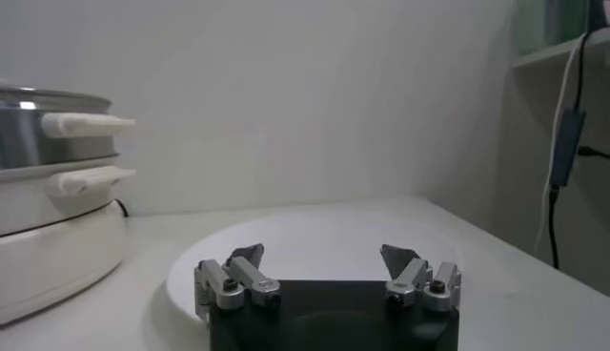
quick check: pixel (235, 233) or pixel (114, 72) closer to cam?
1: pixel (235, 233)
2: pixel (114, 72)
1: pixel (235, 233)
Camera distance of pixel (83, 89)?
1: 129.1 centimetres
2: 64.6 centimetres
2: 64.6 centimetres
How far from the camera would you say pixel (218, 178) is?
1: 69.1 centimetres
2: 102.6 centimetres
1: 69.1 centimetres
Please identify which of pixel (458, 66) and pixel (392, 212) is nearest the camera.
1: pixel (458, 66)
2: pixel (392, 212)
2: pixel (392, 212)
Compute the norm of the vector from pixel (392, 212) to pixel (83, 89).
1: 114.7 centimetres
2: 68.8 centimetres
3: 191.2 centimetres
2: 68.8 centimetres
